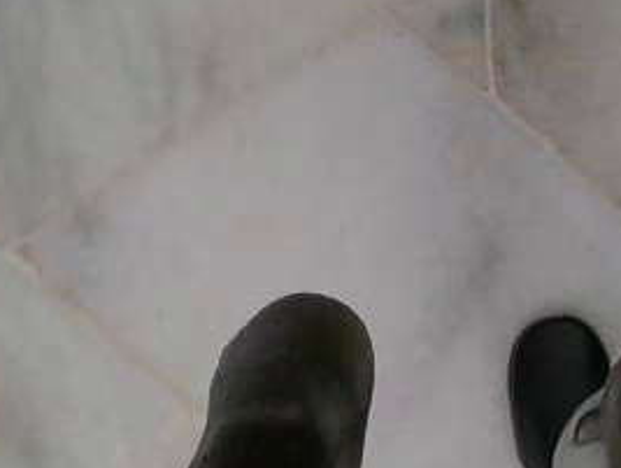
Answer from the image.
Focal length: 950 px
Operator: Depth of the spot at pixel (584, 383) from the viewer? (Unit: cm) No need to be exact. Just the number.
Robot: 59
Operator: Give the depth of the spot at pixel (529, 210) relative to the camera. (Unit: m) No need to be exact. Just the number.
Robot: 0.62
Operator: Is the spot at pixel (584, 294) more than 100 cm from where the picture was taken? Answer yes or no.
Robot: No
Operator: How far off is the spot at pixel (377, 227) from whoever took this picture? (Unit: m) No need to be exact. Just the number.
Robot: 0.63
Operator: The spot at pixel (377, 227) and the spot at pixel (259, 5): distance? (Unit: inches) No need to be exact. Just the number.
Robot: 6
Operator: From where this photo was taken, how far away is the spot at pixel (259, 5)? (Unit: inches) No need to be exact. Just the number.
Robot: 25
